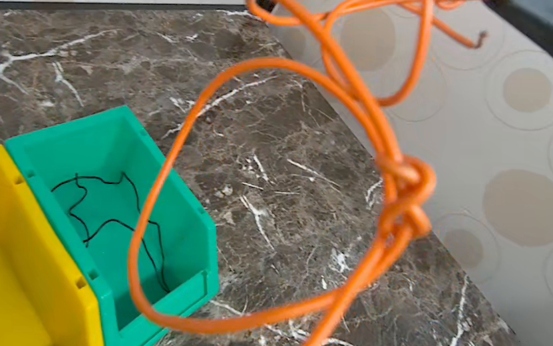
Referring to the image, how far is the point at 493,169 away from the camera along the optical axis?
0.714 m

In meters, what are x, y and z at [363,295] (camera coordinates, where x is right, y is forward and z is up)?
(0.096, 0.564, -0.130)

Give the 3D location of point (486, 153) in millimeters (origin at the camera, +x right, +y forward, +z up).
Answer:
(307, 713, 33)

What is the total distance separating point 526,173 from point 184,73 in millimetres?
504

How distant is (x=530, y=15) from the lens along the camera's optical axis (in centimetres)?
12.5

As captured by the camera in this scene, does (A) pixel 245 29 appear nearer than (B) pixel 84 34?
No

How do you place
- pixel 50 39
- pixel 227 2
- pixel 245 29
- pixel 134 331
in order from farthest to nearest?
pixel 227 2 > pixel 245 29 > pixel 50 39 > pixel 134 331

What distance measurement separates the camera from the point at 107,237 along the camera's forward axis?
0.414 meters

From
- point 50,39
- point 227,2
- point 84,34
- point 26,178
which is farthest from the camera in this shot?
point 227,2

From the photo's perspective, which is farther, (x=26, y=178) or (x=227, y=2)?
(x=227, y=2)

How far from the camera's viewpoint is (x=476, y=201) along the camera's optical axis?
74.1 centimetres

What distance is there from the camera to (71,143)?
1.225ft

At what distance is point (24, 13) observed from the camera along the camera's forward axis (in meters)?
0.514

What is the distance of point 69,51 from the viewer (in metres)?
0.521

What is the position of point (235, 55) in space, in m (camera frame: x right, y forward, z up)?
(-0.069, 0.709, 0.180)

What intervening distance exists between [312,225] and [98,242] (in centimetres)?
27.2

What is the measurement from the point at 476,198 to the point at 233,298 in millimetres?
452

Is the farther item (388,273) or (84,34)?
(388,273)

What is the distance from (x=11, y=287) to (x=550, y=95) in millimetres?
674

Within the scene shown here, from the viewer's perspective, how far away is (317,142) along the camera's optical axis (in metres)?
0.693

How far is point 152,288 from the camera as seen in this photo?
0.414 m

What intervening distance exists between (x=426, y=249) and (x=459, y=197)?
0.407 feet

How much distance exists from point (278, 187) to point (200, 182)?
114mm
